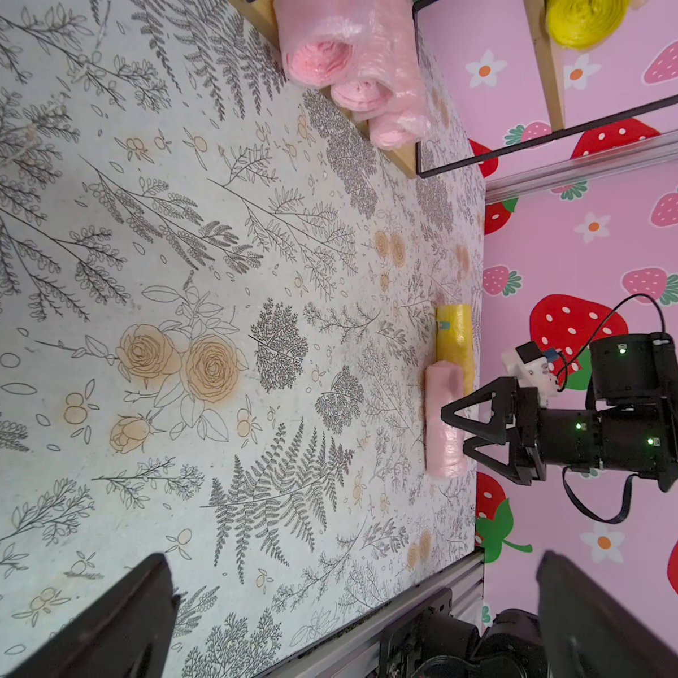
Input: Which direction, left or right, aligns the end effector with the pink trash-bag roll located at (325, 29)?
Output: left
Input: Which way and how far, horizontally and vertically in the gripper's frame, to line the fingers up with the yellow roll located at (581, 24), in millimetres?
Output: 144 to the right; 155 up
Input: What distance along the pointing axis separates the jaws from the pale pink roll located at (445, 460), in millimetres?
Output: 311
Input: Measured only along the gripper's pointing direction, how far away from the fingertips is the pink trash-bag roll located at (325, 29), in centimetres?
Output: 25.5
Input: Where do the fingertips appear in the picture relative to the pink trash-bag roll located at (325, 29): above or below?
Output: below
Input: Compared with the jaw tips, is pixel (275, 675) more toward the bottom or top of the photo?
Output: bottom
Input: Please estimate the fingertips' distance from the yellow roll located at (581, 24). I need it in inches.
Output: 12.9
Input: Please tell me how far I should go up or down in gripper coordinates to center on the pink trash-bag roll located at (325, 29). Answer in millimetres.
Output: 154 up
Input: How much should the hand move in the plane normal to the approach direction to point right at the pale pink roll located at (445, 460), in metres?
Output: 0.106 to the right; 0.246 down
